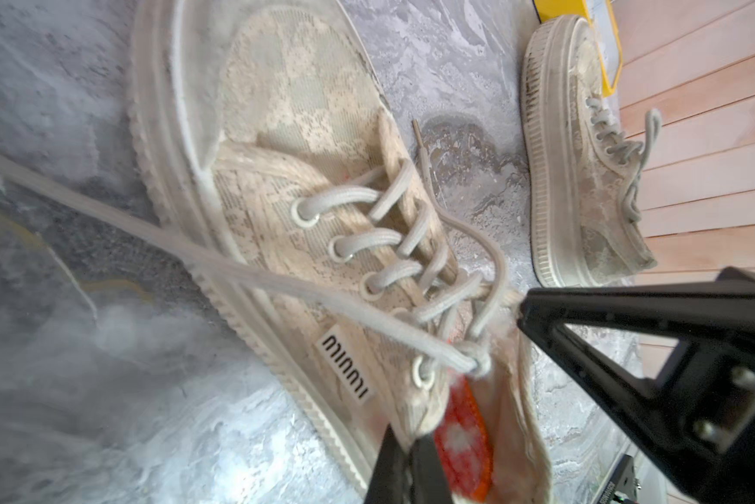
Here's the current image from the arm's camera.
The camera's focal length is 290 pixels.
You're looking through the wrist camera. How would you move to aim straight at the shoe @ (586,165)? Roughly is fine.
right: 15 cm, up: 5 cm
How far off are the gripper fingertips from the shoelace @ (623,148)? Roughly is fine.
roughly 28 cm
How far forward of the tool tip is the shoe @ (586,165), along the tool axis? Roughly is fine.
roughly 19 cm
